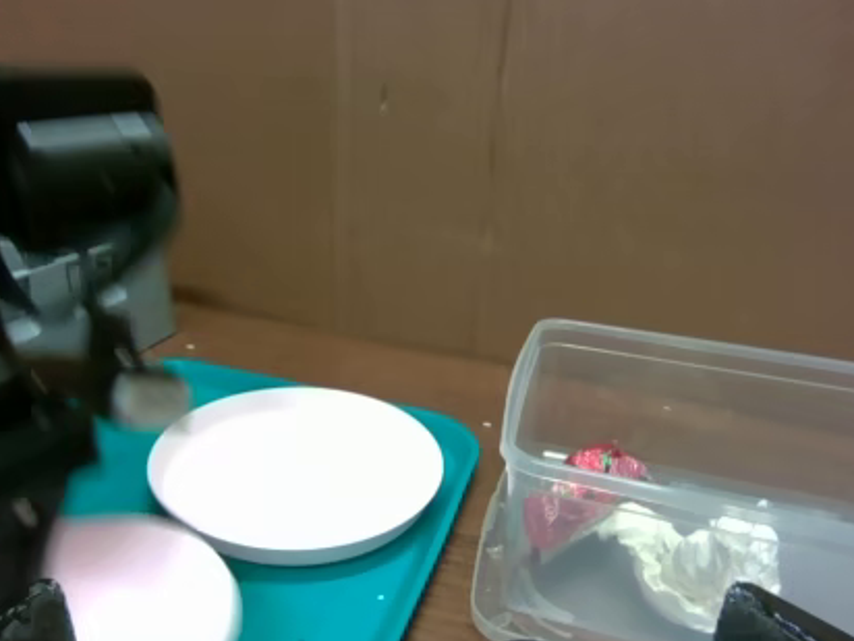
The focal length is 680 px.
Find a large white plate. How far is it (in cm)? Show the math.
Location: (293, 469)
Edge pixels: (150, 477), (440, 477)
Apparent size = 440 − 150 = 290 px
Actual size ≈ 17.8 cm
Depth = focal length × actual size / apparent size = 680 × 17.8 / 290 = 41.7 cm
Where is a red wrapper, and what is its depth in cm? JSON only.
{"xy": [564, 509], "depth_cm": 30.2}
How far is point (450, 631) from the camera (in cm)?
33.6
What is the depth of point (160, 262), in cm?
63.9
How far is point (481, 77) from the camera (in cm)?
54.7
